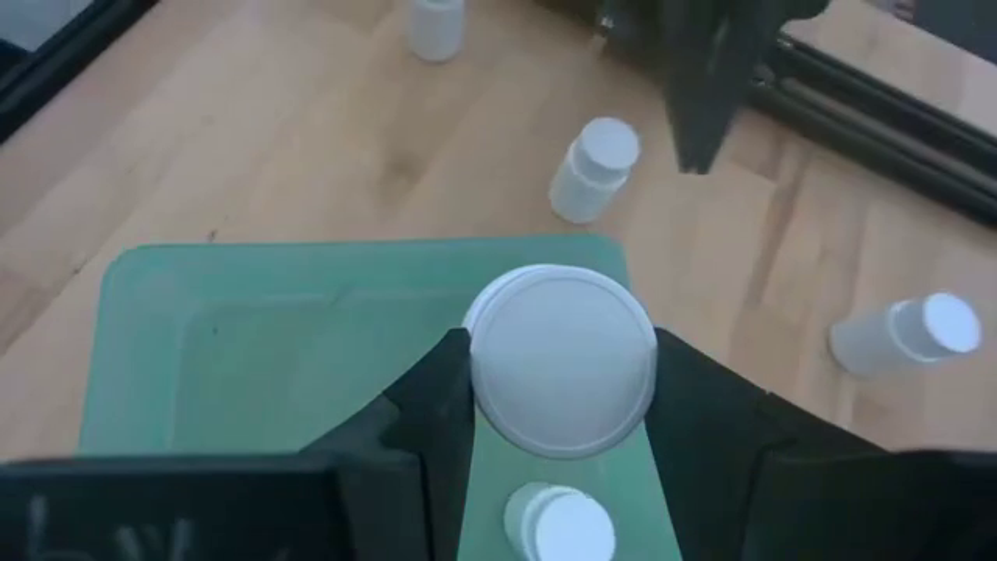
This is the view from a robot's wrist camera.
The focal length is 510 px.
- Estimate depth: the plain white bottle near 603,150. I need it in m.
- Close to 0.291m.
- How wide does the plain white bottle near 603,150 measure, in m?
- Just about 0.038m.
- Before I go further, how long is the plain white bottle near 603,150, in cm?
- About 7.1cm.
